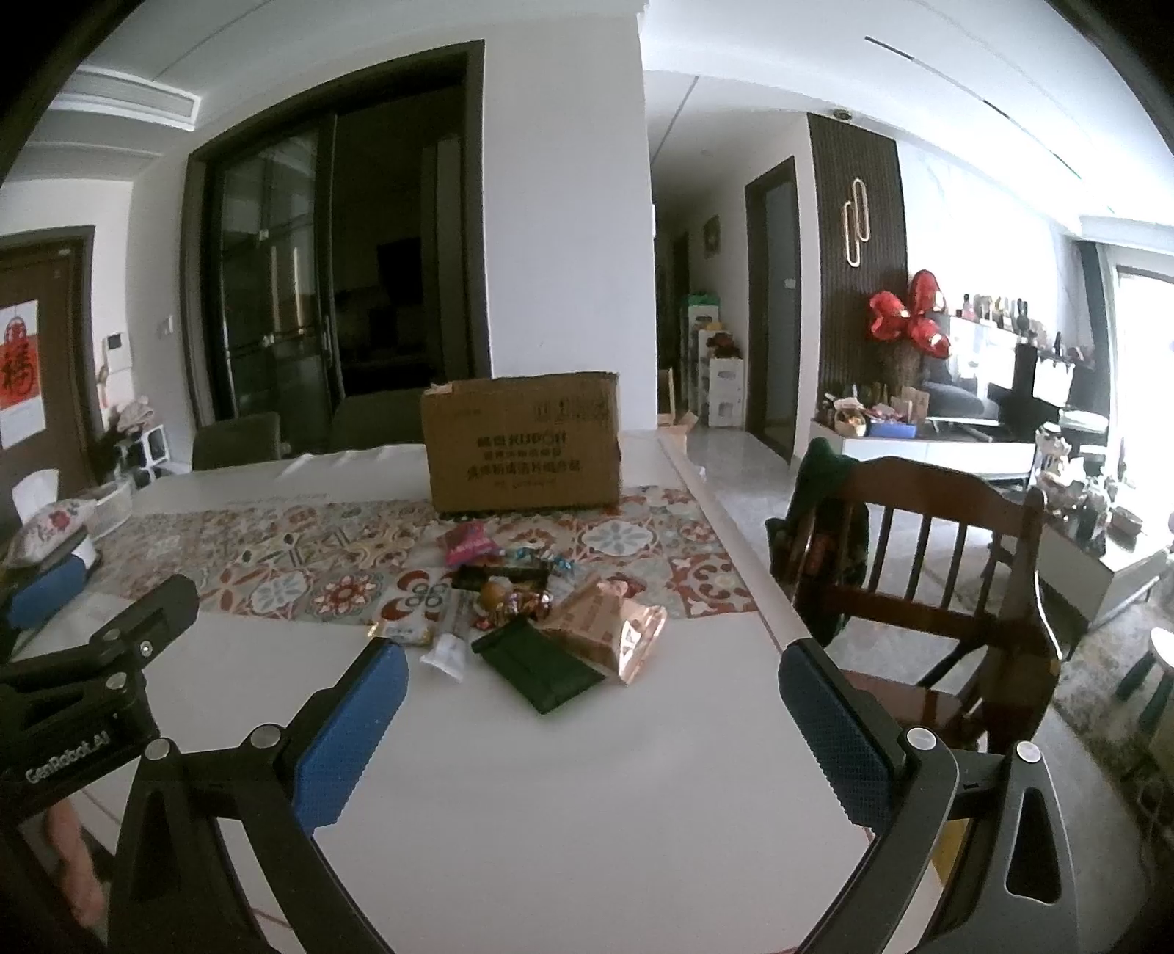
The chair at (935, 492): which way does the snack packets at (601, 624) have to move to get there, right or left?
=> right
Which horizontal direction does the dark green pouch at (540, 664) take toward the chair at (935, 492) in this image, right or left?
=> right
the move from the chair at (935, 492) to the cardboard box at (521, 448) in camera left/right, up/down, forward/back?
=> 51.6cm to the left, 4.8cm up and 5.6cm forward
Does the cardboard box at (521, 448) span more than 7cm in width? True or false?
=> true
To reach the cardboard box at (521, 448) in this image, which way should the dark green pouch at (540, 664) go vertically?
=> up
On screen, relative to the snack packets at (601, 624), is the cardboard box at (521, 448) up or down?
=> up
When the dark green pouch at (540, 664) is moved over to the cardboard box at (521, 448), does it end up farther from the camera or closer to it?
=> farther
